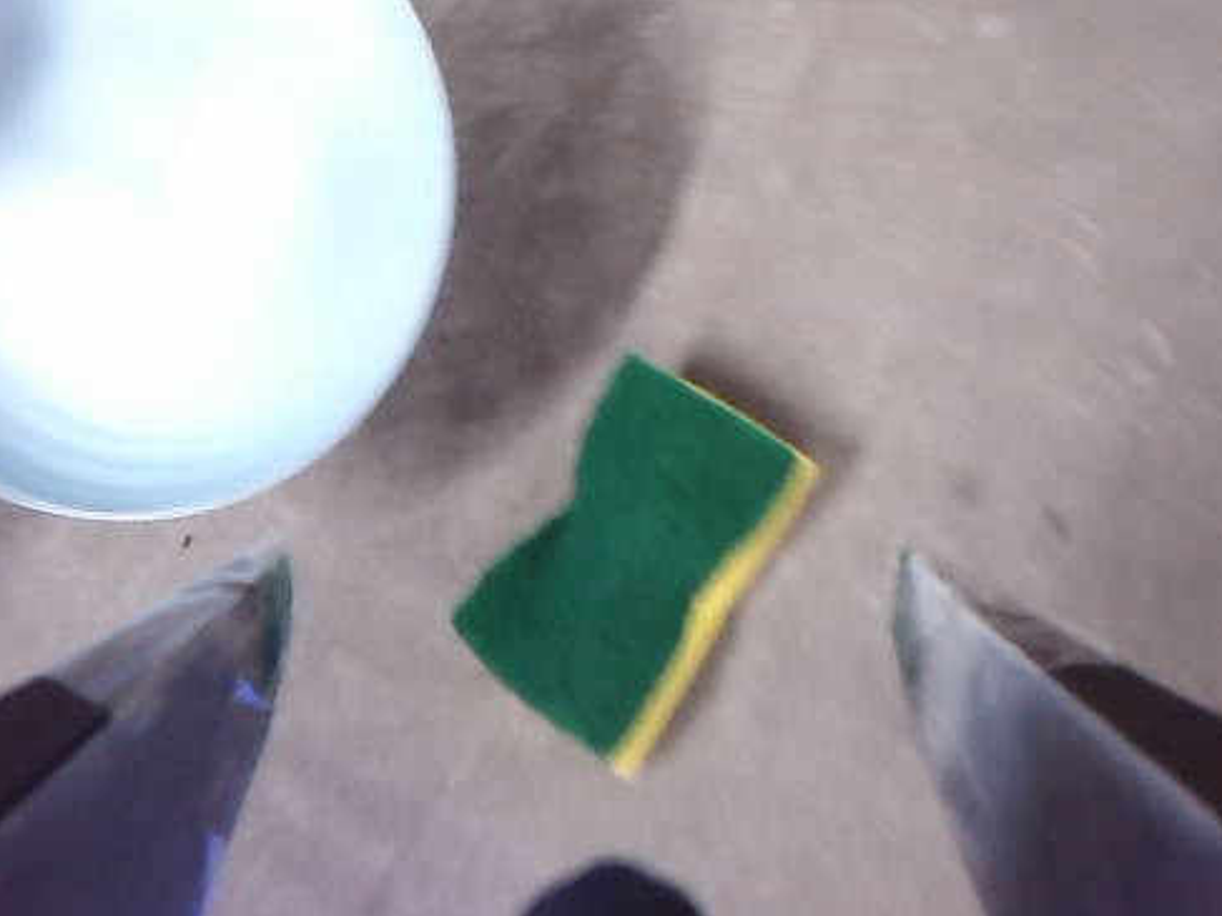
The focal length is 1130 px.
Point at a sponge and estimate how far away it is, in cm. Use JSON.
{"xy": [636, 555], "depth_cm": 31.3}
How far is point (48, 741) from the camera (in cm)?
8.5
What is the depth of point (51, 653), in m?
0.422
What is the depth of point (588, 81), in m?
0.427
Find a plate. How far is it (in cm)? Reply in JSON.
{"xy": [151, 171], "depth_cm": 31.8}
